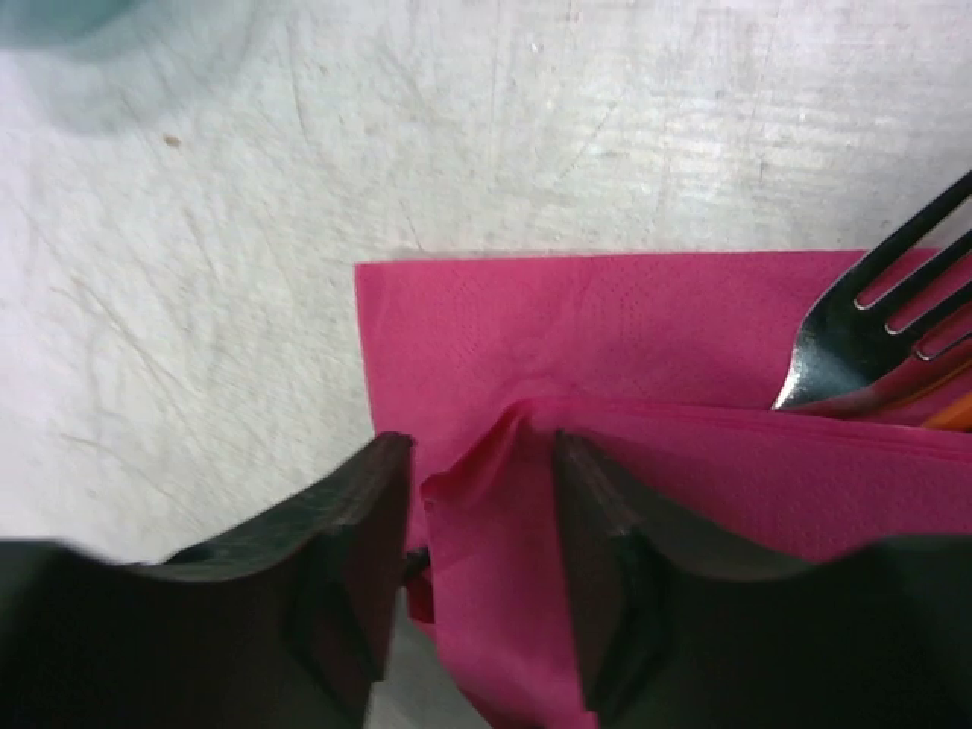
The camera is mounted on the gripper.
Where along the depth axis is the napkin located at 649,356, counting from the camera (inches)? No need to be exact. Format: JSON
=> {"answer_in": 5}
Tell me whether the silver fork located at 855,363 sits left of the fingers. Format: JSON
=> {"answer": false}
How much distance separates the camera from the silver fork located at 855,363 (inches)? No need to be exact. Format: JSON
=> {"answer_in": 5}
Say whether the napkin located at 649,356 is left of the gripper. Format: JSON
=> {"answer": false}
